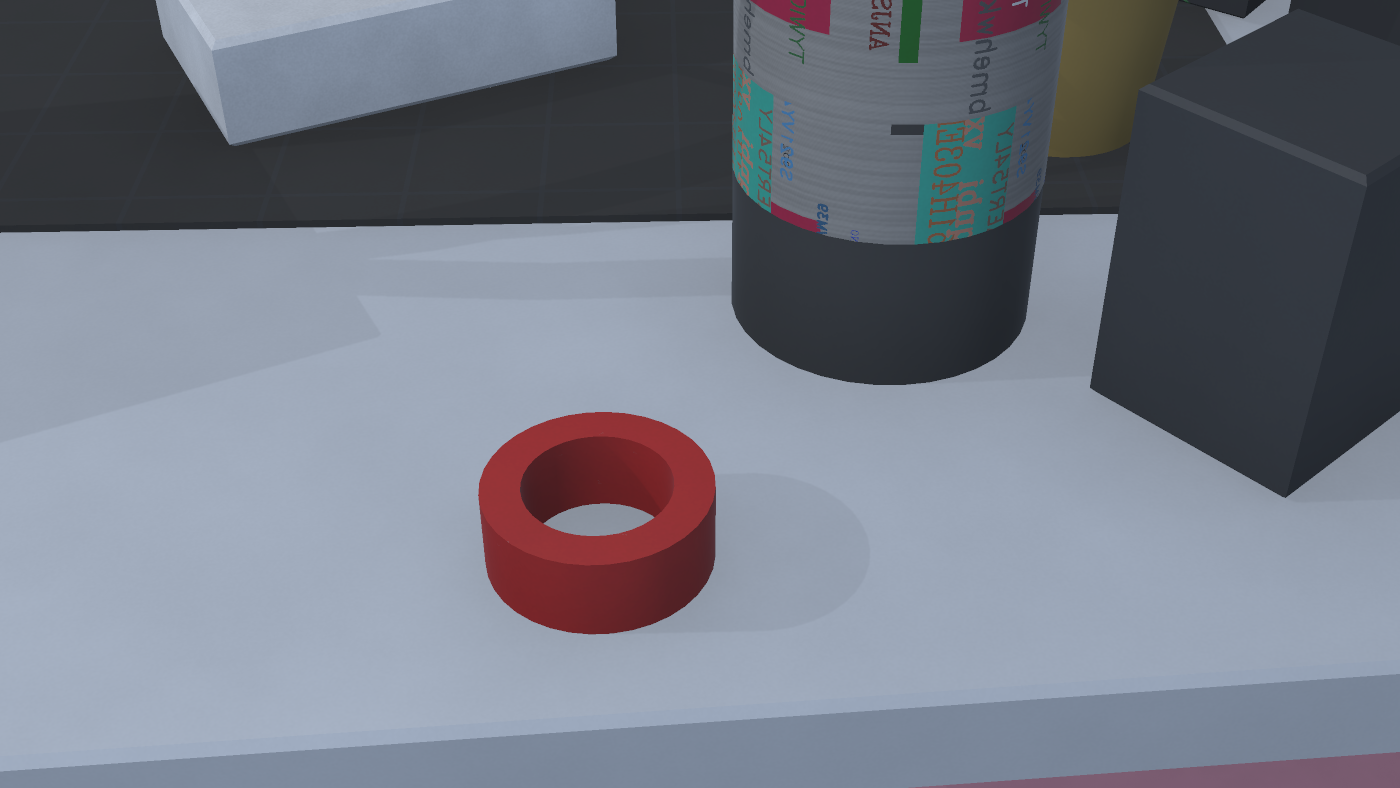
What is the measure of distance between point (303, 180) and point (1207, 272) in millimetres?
254

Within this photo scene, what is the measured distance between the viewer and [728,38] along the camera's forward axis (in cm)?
56.6

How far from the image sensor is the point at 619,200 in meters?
0.485

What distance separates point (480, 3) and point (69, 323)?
0.157 m

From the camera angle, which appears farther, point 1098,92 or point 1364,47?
point 1098,92

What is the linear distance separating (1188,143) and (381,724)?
0.203 metres

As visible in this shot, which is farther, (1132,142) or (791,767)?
(1132,142)

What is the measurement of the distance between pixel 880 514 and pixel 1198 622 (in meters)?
0.071

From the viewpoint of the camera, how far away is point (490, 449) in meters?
0.401

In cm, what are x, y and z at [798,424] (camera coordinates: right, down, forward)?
(2.3, 0.7, 40.8)

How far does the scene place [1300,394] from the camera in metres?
0.370

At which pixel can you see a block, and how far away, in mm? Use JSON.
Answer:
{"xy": [1262, 251], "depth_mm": 362}

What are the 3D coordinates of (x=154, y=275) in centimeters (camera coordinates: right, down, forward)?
(-14.4, -3.1, 46.0)

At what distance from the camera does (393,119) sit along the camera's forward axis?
1.717 ft

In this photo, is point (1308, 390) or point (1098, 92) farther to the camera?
point (1098, 92)

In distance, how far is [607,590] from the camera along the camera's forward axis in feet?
1.137

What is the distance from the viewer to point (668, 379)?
423 mm

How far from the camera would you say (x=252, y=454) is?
40.0 cm
